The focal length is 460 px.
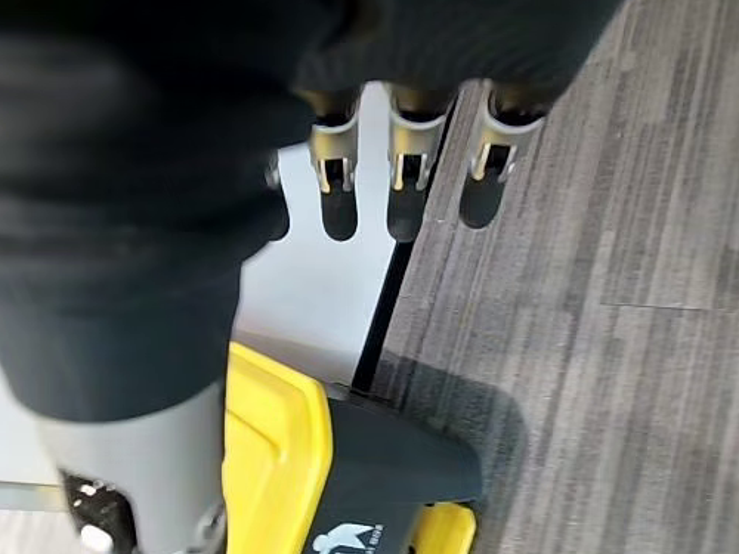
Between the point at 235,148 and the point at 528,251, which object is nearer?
the point at 235,148

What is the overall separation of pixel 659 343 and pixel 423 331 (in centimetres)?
33.5

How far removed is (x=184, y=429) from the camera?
66 mm

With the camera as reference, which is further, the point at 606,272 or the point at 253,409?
the point at 606,272

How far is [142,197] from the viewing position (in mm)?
51

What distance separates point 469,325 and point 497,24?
0.721 meters

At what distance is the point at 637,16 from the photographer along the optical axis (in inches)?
31.38

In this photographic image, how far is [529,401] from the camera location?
26.06 inches

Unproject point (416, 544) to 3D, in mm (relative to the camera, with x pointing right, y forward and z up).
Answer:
(65, 610, -366)

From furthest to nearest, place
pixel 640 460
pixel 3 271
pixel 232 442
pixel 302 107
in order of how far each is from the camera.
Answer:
pixel 640 460, pixel 232 442, pixel 302 107, pixel 3 271

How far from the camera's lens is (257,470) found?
386mm

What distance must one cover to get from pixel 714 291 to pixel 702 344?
0.066 metres

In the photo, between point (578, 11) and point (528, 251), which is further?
point (528, 251)

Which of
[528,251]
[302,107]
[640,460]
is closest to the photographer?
[302,107]

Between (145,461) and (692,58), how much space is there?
87.1cm

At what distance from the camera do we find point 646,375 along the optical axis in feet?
1.953

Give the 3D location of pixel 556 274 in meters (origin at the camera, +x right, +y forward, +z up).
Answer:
(0.272, 0.715, 0.002)

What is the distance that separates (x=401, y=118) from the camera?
14.9 cm

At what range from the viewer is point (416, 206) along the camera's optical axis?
0.591ft

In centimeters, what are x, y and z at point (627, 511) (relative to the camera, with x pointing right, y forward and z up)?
(29.9, 54.7, -27.4)

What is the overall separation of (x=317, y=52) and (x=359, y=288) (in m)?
0.785

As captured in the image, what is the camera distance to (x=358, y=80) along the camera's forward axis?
0.250ft

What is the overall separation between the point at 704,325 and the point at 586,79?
43.9cm
